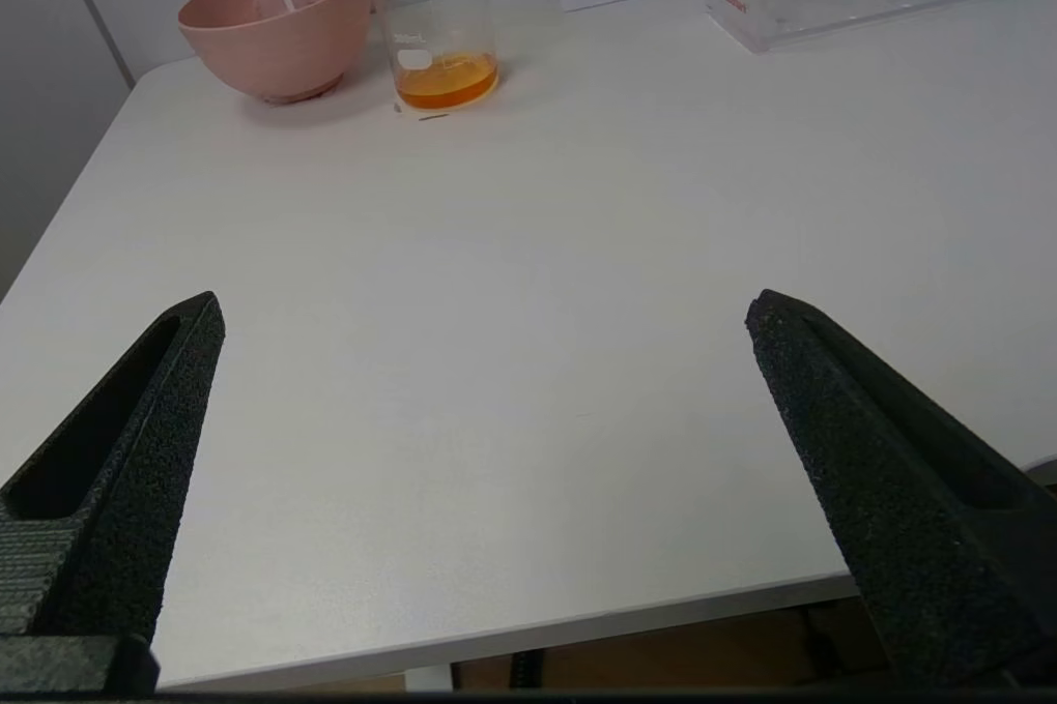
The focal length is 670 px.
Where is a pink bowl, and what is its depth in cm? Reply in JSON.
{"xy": [280, 56], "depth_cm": 47.0}
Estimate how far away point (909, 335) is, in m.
0.256
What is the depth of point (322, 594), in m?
0.232
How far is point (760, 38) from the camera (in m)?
0.430
